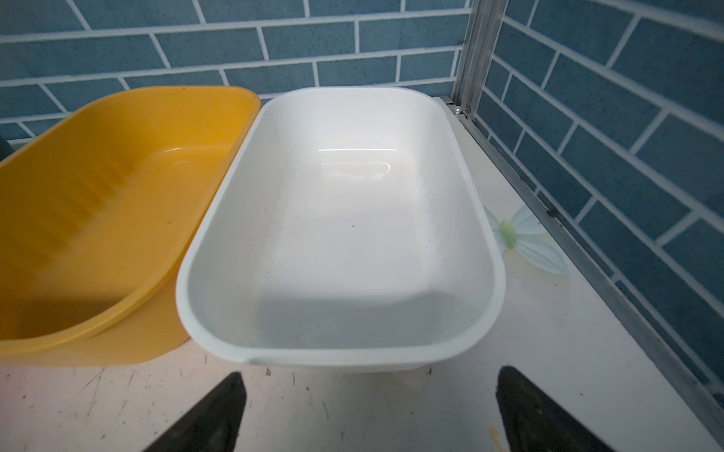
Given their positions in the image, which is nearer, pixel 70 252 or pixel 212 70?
pixel 70 252

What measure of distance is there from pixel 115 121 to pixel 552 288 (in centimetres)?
42.2

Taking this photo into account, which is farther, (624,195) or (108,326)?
(624,195)

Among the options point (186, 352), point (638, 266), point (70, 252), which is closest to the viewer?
point (186, 352)

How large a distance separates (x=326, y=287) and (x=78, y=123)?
258mm

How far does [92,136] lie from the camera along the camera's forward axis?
234mm

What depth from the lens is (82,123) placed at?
0.23m

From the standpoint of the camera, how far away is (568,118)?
0.912 feet

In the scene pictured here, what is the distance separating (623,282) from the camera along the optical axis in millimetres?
246

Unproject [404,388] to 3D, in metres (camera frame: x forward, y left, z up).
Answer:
(0.156, -0.022, -0.088)

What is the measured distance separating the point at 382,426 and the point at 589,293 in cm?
18.1

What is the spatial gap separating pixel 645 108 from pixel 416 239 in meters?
0.21

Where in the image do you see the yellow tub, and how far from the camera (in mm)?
(117,176), 253 mm

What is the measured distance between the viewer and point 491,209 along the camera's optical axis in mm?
251

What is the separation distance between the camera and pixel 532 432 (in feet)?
0.24

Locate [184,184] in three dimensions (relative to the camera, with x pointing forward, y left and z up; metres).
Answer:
(0.263, 0.189, 0.049)

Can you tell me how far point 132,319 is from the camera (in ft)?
0.41

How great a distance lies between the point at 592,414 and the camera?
15.0cm
